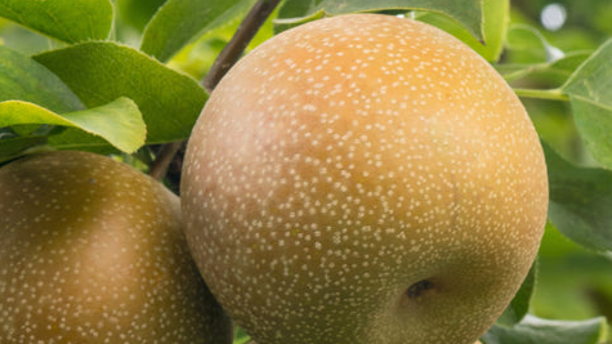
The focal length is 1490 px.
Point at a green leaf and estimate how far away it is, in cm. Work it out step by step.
Position in the image: (133, 83)
Opposite edges: (43, 53), (199, 114)
Span in the image = sqrt((199 - 43)**2 + (114 - 53)**2) = 168 px
True span ~ 4.1 cm
Depth = focal length * true span / span in the image = 1490 * 4.1 / 168 = 36.4 cm
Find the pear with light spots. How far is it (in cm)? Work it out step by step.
Position in the image: (365, 195)
Opposite edges: (239, 63), (488, 326)
Span in the image = sqrt((488 - 239)**2 + (326 - 63)**2) = 362 px
True span ~ 8.1 cm
Depth = focal length * true span / span in the image = 1490 * 8.1 / 362 = 33.3 cm
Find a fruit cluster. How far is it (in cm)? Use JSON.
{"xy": [271, 246], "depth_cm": 32.8}
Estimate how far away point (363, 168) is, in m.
0.319
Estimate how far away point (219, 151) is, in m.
0.337
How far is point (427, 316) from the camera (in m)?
0.346
